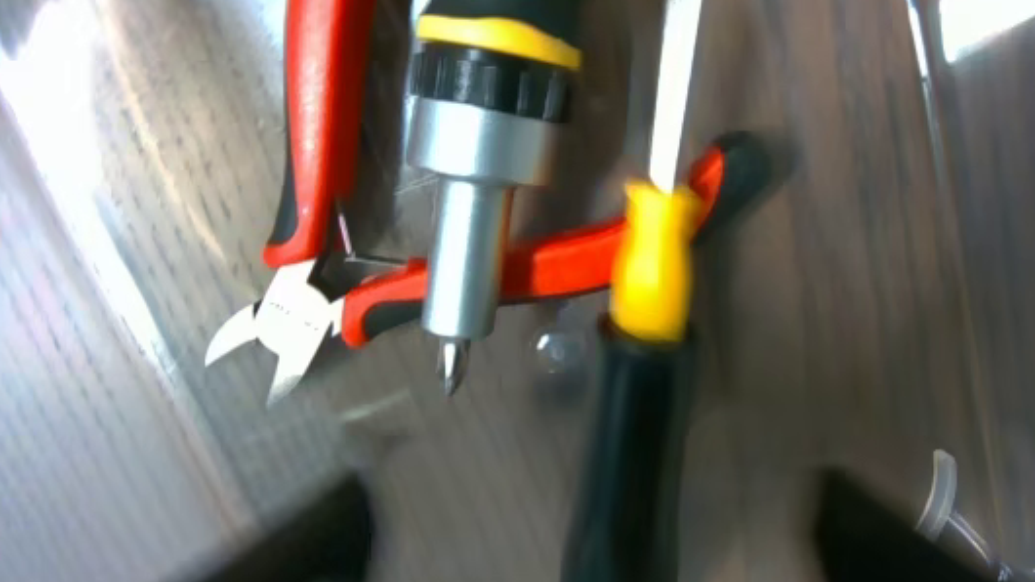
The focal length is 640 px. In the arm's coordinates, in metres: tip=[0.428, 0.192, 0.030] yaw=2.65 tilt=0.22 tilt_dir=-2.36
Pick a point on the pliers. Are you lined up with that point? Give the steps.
Pliers: at (559, 268)
Going straight down, the gripper lands at: (578, 405)
Gap right in the picture ≈ -0.003 m
Gap up in the picture ≈ 0.033 m
Picture right, in the arm's axes = (cos(yaw), sin(yaw)) = (cos(2.65), sin(2.65)) = (-0.882, 0.472)
Picture up, in the arm's axes = (-sin(yaw), cos(yaw)) = (-0.472, -0.882)
Move = gap right * picture right + gap up * picture up = -0.003 * (-0.882, 0.472) + 0.033 * (-0.472, -0.882) = (-0.013, -0.031) m
New position = tip + move = (0.428, 0.192) + (-0.013, -0.031) = (0.415, 0.161) m
Length of the move = sqrt((-0.013)^2 + (-0.031)^2) = 0.034 m
Lined up (within 0.02 m)? 0.034 >= 0.02, so no
